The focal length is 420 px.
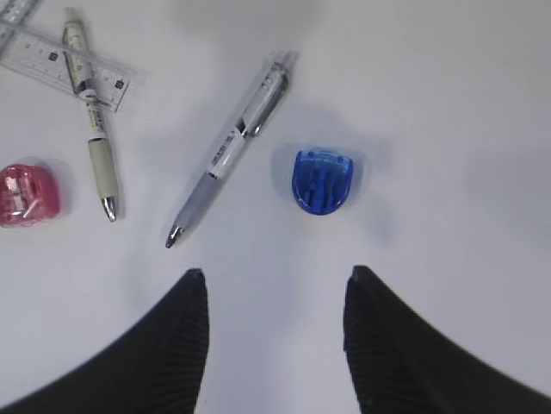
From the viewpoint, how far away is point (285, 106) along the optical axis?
0.279 meters

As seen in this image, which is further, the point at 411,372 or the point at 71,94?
the point at 71,94

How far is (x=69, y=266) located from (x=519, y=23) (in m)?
0.332

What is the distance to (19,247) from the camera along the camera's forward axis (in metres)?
0.288

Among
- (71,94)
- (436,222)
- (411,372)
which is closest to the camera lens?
(411,372)

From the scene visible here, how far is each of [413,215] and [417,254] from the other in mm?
25

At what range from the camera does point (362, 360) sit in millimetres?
101

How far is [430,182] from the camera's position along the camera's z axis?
26.9 cm

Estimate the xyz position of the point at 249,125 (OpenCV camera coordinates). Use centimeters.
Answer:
(-1.8, -4.2, 27.2)

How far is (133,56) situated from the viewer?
11.41 inches

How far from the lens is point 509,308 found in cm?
26.1

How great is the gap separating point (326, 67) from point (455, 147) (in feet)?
0.319

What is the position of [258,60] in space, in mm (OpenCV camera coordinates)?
(-12, -86, 283)

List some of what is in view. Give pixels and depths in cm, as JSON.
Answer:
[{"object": "blue pencil sharpener", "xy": [323, 181], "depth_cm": 25.9}]

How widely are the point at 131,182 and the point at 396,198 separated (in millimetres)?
175

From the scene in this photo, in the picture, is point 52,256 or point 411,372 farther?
point 52,256

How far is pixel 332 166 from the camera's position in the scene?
261 millimetres

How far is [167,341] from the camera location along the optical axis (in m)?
0.079
